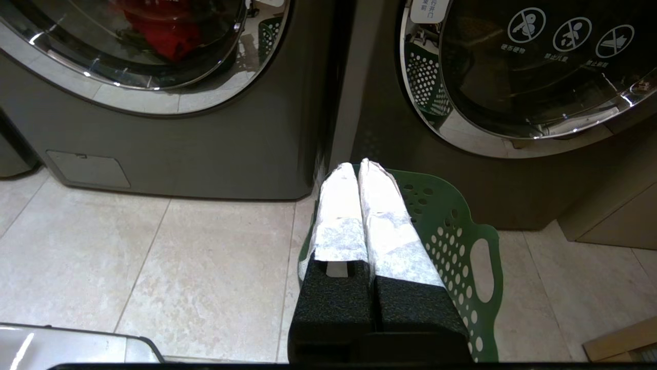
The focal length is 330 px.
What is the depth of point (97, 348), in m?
0.43
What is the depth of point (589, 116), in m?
0.63
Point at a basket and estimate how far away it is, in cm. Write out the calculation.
Position in the image: (423, 71)
Edges: (410, 88), (440, 80)
Apparent span = √((440 − 410)² + (88 − 80)²) = 31 px
True span ≈ 5.5 cm
Depth = focal length × true span ÷ apparent span = 330 × 5.5 ÷ 31 = 58.5 cm
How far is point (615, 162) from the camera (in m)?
0.75
